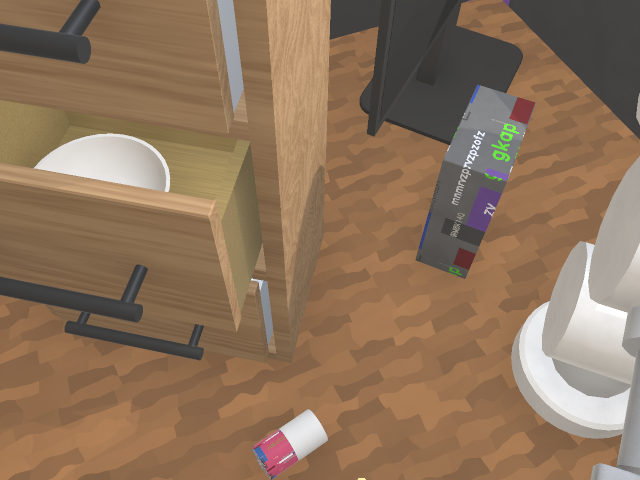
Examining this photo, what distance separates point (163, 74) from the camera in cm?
29.1

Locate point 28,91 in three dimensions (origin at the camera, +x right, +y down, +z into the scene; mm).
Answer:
(-156, -80, 322)

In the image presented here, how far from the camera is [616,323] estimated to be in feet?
1.50

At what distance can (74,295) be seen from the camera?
0.36 meters

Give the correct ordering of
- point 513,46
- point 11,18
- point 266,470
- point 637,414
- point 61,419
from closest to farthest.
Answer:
1. point 11,18
2. point 637,414
3. point 266,470
4. point 61,419
5. point 513,46

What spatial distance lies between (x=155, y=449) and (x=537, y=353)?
0.37 m

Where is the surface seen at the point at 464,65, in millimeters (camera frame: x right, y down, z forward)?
(200, -241, 832)

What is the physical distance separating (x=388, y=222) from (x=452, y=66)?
0.28 meters

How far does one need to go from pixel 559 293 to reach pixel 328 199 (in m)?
0.29

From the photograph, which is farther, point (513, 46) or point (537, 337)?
point (513, 46)

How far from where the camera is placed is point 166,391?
0.58 m

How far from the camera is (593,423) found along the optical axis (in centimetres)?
53.6

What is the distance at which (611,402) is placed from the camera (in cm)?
54.6

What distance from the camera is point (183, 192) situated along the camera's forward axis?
49.4 centimetres

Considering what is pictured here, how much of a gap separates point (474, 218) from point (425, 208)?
0.14m

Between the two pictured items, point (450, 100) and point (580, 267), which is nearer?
point (580, 267)

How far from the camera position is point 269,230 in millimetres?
407
